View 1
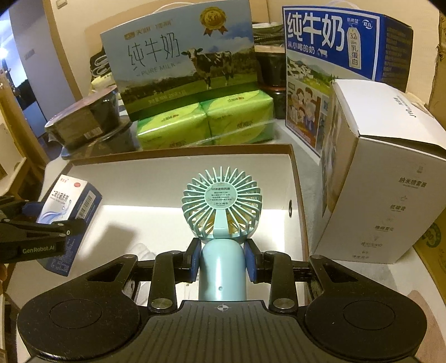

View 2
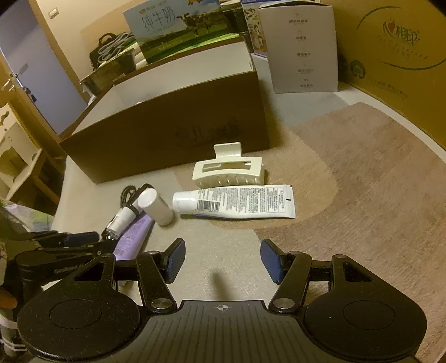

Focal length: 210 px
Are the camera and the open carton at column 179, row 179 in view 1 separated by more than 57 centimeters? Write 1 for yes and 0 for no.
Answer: 0
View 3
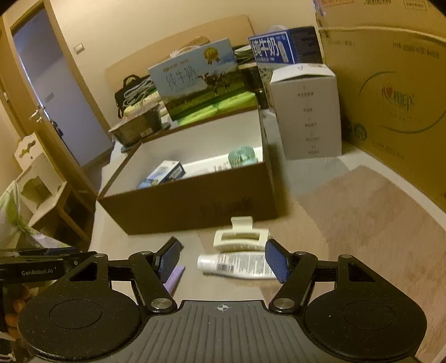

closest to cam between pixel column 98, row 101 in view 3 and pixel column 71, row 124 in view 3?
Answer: pixel column 98, row 101 in view 3
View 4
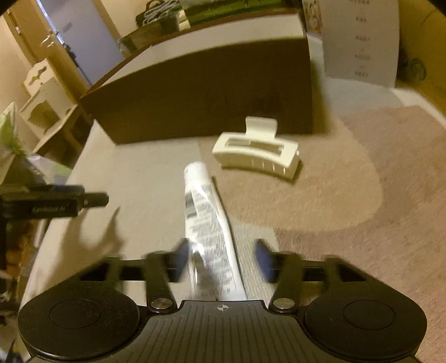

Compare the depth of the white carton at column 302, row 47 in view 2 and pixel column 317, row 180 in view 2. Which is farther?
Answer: white carton at column 302, row 47 in view 2
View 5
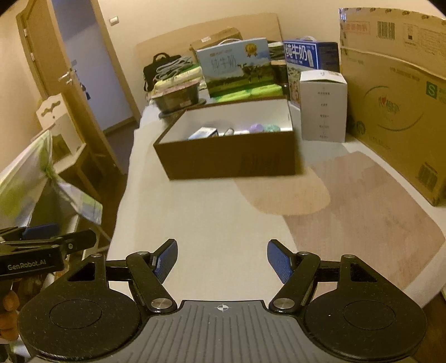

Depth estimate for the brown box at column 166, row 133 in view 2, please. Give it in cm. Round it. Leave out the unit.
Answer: 27
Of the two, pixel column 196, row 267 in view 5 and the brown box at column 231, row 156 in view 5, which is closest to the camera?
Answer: pixel column 196, row 267 in view 5
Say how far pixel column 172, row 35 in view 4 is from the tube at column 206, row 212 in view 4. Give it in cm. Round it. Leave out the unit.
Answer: 43
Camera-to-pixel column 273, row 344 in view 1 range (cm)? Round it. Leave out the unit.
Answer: 4
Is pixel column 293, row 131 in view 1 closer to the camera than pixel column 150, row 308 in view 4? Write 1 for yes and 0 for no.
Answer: 0
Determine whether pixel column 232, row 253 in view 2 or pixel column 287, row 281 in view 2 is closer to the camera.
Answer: pixel column 287, row 281 in view 2
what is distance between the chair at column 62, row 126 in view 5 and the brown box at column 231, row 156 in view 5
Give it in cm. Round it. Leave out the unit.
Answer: 147
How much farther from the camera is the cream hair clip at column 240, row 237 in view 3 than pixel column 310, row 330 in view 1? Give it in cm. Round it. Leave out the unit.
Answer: 27
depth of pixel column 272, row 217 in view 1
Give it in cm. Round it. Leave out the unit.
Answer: 29
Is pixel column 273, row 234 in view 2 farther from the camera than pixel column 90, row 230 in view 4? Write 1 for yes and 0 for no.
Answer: 0
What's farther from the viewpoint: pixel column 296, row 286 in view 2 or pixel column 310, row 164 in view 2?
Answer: pixel column 310, row 164 in view 2
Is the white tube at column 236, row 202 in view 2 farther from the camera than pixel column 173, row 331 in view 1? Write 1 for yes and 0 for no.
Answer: 1
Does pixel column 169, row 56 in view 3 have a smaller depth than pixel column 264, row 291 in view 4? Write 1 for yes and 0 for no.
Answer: 0
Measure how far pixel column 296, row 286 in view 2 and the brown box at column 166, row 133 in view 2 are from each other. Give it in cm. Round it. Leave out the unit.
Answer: 25
